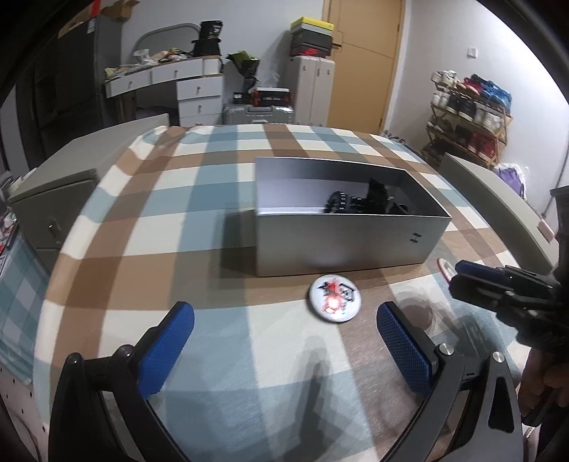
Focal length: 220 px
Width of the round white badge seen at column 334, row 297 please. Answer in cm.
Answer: 4.2 centimetres
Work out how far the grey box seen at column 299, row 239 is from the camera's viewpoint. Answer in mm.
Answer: Close to 156 millimetres.
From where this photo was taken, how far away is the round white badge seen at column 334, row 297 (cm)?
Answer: About 16.4 centimetres.
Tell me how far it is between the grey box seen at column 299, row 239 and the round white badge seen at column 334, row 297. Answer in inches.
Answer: Around 2.1 inches, point to point.
